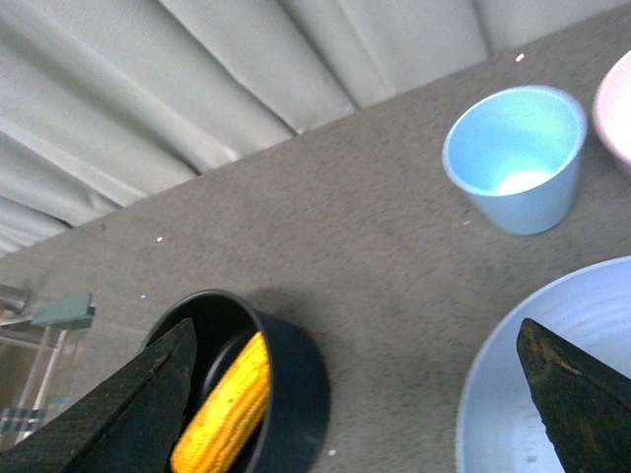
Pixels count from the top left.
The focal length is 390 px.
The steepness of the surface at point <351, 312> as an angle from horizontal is 0 degrees.
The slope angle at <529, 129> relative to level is 79 degrees.
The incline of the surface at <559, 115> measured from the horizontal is 79 degrees.
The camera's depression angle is 47 degrees.
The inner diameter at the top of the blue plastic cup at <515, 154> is 7.0 cm.
